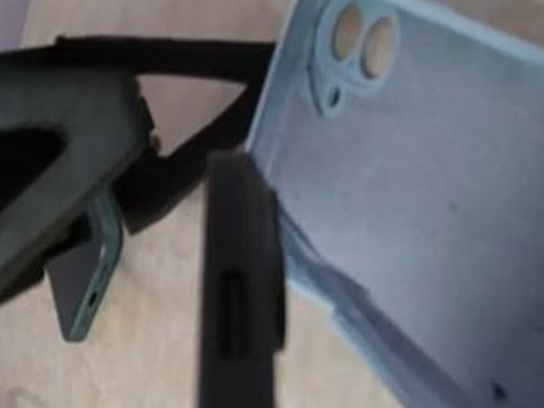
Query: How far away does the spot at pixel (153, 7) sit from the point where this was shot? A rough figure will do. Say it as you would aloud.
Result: three hundred sixty-eight millimetres
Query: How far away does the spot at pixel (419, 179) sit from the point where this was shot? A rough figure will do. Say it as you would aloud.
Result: one hundred ninety-three millimetres
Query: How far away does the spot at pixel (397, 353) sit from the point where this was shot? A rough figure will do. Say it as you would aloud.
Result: one hundred eighty-six millimetres
